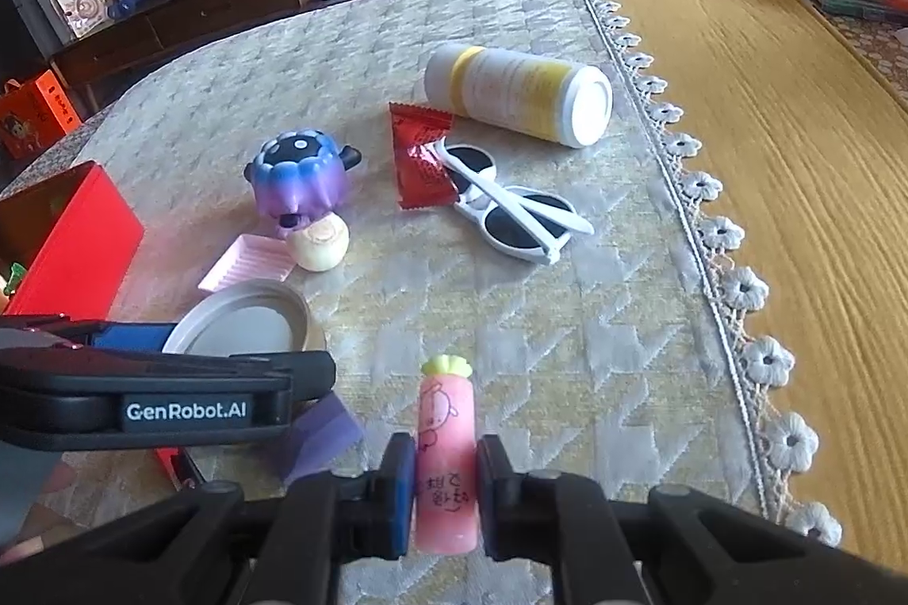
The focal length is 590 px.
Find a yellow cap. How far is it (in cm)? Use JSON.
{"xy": [461, 368], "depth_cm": 15.5}
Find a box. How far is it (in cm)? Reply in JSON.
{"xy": [34, 113], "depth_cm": 185.6}
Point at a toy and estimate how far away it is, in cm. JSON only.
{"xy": [299, 170], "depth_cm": 28.4}
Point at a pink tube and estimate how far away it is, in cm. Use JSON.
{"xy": [449, 435], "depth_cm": 13.8}
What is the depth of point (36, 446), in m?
0.116
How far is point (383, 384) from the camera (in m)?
0.234
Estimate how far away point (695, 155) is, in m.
0.282
